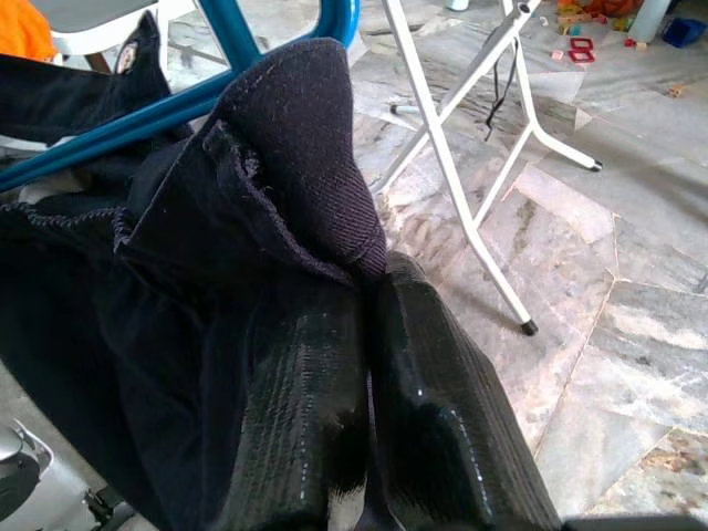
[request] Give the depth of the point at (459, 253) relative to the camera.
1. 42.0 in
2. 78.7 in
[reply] 1
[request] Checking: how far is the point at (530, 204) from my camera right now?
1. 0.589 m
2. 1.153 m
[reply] 2
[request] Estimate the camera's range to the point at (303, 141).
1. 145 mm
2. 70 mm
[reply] 2
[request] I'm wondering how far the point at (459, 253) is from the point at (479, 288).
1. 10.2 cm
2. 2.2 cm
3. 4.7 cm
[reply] 1
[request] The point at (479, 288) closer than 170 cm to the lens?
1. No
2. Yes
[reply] 2
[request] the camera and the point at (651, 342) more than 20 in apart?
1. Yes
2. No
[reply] 1
